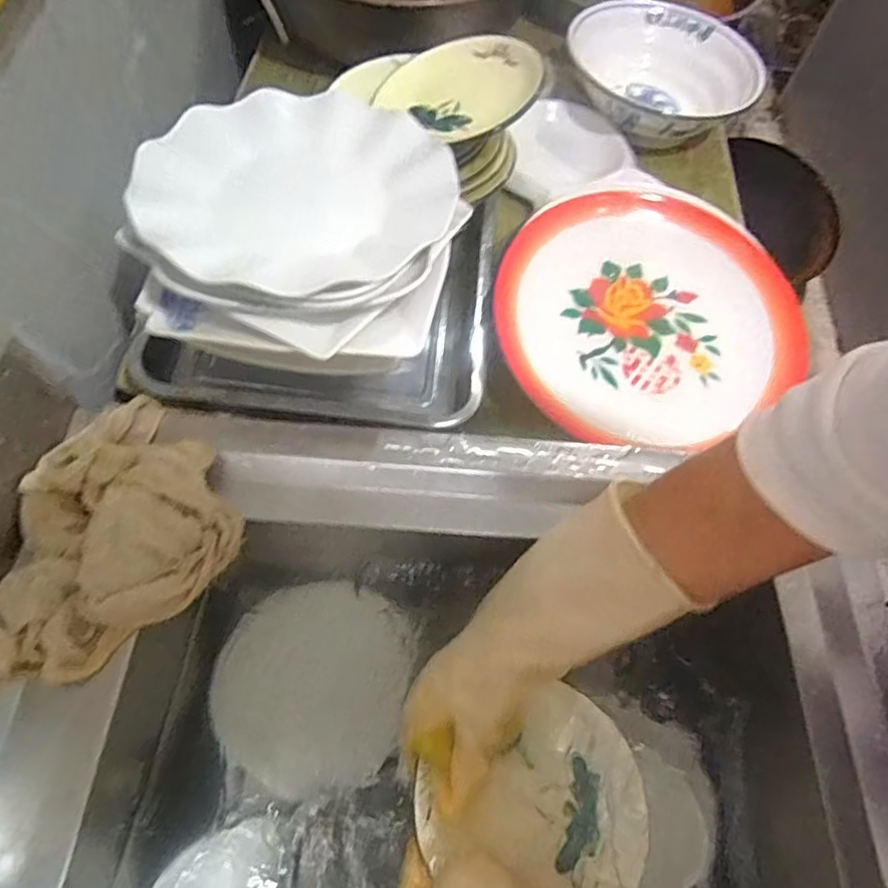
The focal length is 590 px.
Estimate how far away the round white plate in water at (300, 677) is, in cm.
45.3
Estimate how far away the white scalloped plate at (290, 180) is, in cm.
41.9
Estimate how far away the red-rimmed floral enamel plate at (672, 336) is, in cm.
52.0
